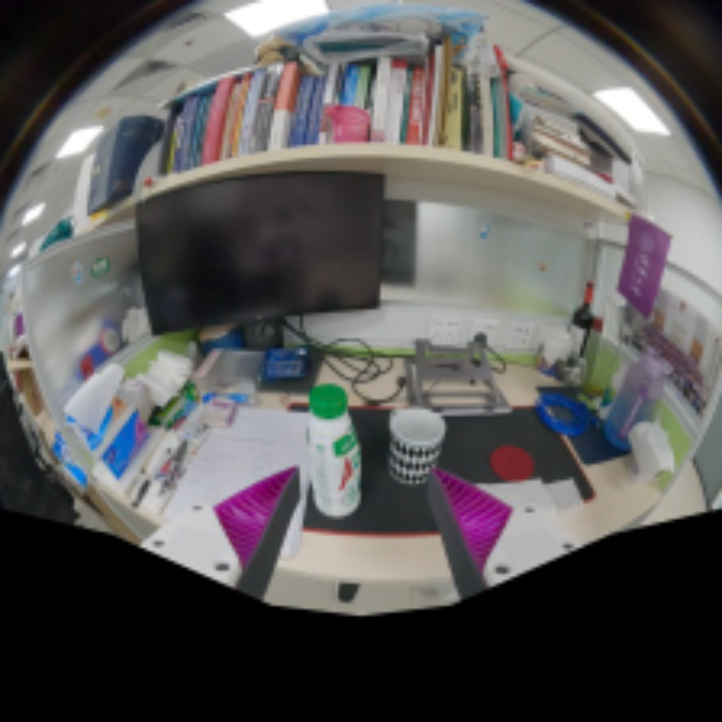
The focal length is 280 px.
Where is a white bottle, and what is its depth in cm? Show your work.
Position in the image: (333, 456)
Endpoints: (307, 451), (359, 451)
Span in the image = 359 − 307 = 52 px
Physical span ≈ 5.7 cm
Depth = focal length × physical span / span in the image = 280 × 5.7 / 52 = 30.7 cm
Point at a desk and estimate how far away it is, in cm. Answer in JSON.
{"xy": [362, 556], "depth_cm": 30.1}
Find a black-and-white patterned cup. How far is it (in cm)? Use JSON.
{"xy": [417, 446], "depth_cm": 36.6}
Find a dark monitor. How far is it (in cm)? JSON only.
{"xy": [259, 249], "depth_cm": 53.8}
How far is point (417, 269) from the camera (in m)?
0.68
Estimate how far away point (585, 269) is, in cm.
61.6
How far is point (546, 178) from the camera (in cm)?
32.9
